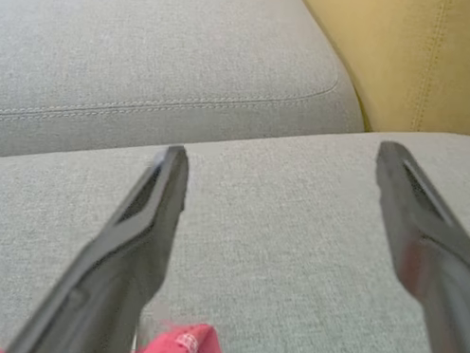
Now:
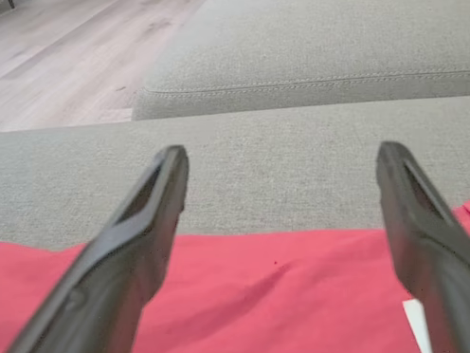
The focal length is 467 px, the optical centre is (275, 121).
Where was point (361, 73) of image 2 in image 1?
[132, 101]
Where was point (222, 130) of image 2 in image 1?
out of view
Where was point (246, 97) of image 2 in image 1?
out of view
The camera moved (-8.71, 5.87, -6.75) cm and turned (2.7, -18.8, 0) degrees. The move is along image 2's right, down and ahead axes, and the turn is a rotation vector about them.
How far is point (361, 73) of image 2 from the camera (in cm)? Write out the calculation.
Same point in image 1: (132, 101)
Lens distortion: small
With the camera's turn undone = (132, 101) rotated by (-2.7, 18.8, 0) degrees = (290, 124)
Shift in x = 290 - 361 = -71 px
Pixels from centre = 290 - 275 = 15 px
Depth = (focal length * move right - pixels from centre * move ahead) / shift = (467 * (-8.71) - 15 * (-6.75)) / (-71) = (-4067.57 - (-101.25)) / (-71) = -3966.32 / (-71) = 55.9 cm
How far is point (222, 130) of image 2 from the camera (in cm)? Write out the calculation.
Same point in image 1: out of view, so can't triangulate
Depth by eye ~ 39.2 cm
